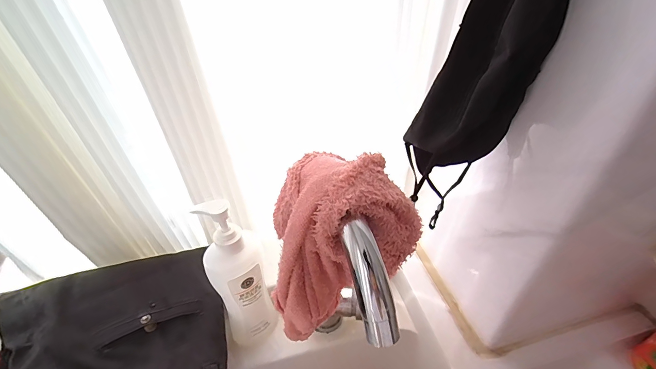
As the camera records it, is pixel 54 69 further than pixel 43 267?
No

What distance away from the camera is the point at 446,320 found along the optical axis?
1.428 feet

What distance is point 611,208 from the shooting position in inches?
14.07

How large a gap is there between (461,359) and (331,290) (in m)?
0.239

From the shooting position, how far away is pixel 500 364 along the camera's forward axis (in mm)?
388

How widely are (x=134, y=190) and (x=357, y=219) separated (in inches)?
12.93

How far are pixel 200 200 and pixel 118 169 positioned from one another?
105 millimetres

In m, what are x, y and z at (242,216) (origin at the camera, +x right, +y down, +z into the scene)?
(-0.130, 0.049, 0.504)

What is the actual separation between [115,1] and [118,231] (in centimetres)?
31.2

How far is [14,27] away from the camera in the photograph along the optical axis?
276 millimetres

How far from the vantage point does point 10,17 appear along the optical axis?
0.271 metres

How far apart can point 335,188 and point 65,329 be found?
387 millimetres

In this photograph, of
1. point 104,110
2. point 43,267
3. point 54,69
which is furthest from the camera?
point 43,267

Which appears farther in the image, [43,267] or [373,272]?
[43,267]

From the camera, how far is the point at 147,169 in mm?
412

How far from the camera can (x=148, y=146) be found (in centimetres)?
39.4

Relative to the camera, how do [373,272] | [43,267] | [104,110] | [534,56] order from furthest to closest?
[43,267] > [104,110] > [534,56] > [373,272]

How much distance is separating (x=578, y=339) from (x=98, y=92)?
62.7cm

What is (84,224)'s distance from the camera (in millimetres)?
432

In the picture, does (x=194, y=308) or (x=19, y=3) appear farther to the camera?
(x=194, y=308)

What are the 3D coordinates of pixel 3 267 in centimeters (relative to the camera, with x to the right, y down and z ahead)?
(-50.2, 12.8, 51.6)

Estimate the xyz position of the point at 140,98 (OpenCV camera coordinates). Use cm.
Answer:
(-20.2, -9.3, 35.8)

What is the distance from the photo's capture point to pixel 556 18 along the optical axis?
0.239 metres
